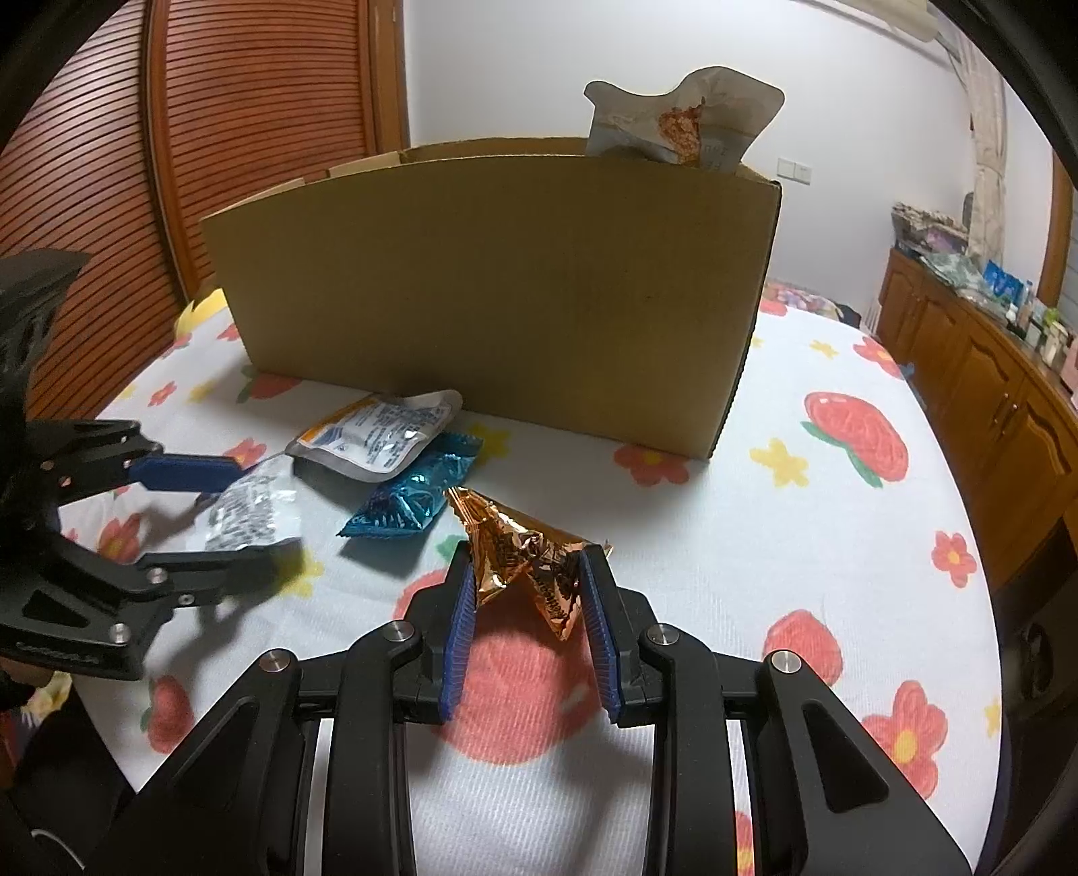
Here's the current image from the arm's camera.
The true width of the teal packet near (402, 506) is 2.2 cm.
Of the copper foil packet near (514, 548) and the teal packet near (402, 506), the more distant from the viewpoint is the teal packet.
